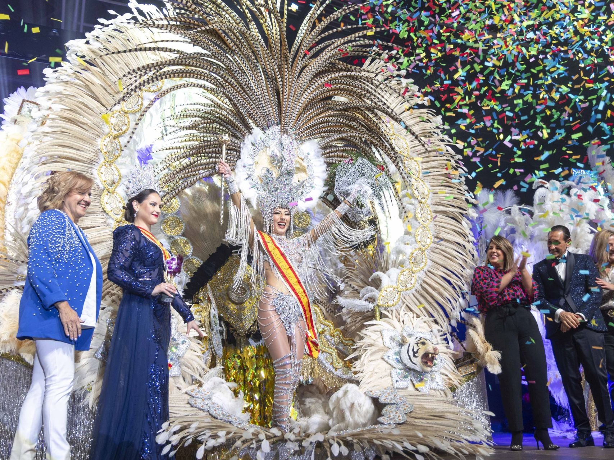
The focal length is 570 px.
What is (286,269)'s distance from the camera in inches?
151

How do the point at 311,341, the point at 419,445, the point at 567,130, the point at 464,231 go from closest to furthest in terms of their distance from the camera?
the point at 419,445 < the point at 311,341 < the point at 464,231 < the point at 567,130

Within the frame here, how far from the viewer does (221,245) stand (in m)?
4.27

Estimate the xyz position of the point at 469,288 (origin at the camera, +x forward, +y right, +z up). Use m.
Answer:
(4.63, 1.32, -0.47)

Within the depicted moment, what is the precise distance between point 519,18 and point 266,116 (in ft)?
9.33

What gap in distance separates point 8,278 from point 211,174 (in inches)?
58.6

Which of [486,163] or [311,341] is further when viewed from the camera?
[486,163]

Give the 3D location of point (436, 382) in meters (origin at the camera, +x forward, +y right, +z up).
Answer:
(3.91, 0.89, -1.04)

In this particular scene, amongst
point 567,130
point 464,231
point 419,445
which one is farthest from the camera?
point 567,130

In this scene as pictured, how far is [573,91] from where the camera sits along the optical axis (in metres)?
5.92

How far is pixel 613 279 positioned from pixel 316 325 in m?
2.55

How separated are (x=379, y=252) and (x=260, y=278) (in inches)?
41.2

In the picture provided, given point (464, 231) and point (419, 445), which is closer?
point (419, 445)

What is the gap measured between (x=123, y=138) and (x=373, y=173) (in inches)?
75.6

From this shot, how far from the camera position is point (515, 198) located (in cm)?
626

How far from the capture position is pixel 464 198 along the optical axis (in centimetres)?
479

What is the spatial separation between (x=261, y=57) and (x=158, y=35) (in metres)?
0.78

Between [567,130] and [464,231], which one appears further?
[567,130]

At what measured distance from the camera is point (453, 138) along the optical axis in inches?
245

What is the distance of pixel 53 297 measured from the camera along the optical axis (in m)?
2.66

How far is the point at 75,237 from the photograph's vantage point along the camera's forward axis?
2.89 m

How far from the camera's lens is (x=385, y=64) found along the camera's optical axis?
509cm

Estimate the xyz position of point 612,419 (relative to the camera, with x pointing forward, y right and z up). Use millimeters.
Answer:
(4270, 2277, -1415)
